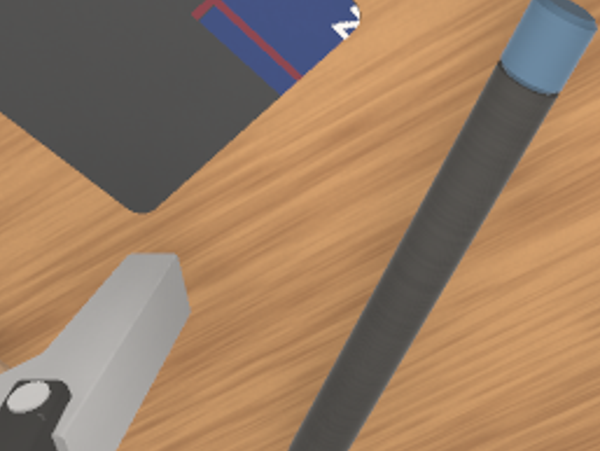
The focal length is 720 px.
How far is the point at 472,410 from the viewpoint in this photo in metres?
0.148

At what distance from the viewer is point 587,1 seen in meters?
0.098

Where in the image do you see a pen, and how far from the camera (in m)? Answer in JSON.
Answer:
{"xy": [440, 237], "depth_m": 0.114}

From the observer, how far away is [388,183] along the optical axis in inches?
4.79

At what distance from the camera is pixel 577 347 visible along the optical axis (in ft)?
0.442

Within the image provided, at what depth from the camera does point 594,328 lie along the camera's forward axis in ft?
0.432

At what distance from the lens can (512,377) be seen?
5.57 inches

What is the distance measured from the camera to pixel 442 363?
142 mm

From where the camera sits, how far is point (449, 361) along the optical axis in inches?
5.58
